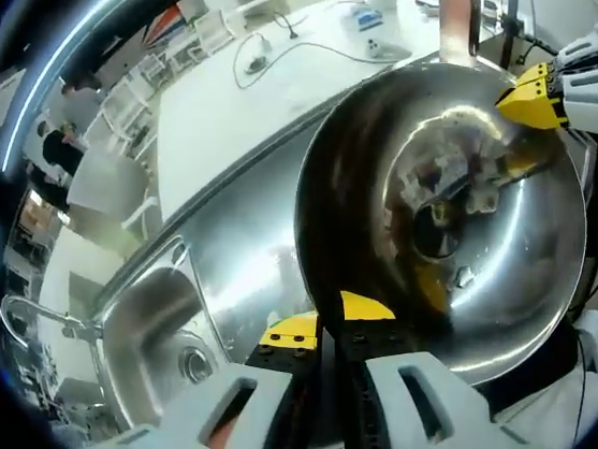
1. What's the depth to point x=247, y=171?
The distance from the camera to point x=247, y=171 is 0.346 m.
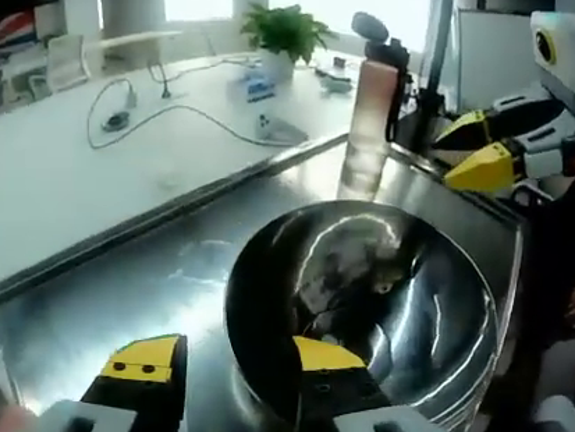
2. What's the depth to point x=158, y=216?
The distance from the camera to point x=158, y=216 is 0.327 m.
